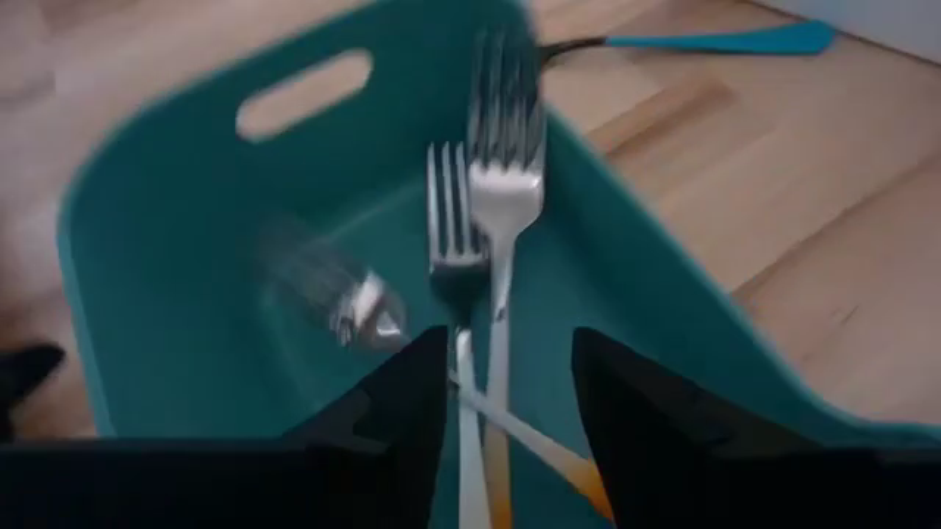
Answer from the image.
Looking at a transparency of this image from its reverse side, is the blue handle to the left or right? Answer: Left
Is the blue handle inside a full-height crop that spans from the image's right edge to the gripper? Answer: Yes
